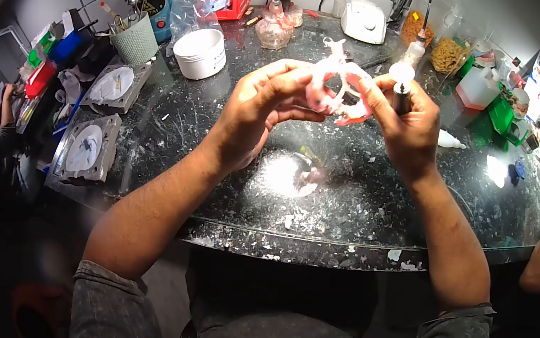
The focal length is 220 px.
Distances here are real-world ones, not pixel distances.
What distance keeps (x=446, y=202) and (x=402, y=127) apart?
0.10 meters

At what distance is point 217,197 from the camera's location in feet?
0.91

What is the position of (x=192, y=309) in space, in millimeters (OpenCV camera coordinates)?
(-188, 324, 413)

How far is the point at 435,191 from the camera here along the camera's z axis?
19.1 centimetres

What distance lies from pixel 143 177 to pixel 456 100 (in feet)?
2.21

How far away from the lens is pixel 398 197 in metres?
0.28

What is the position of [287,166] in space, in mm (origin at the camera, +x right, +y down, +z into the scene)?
(24, -3, 293)

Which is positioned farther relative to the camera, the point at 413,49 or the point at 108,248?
the point at 413,49

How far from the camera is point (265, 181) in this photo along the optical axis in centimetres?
28.5

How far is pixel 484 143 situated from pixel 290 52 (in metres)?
0.49

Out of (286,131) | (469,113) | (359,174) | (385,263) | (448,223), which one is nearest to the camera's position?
(448,223)

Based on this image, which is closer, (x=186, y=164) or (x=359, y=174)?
(x=186, y=164)

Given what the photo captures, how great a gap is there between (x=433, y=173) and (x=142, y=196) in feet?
1.05

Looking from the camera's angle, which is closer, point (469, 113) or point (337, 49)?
point (337, 49)

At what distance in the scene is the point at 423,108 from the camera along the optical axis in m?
0.17

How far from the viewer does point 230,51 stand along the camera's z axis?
40.2cm

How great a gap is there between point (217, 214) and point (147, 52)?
397 millimetres

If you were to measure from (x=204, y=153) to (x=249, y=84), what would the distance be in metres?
0.08

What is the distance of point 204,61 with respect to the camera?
0.33 metres

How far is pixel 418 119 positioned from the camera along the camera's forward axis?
174mm

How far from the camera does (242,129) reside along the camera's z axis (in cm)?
18.6

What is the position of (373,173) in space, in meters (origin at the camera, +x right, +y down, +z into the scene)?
(0.148, 0.005, 0.290)

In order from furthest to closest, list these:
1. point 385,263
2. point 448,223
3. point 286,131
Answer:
point 286,131 > point 385,263 > point 448,223
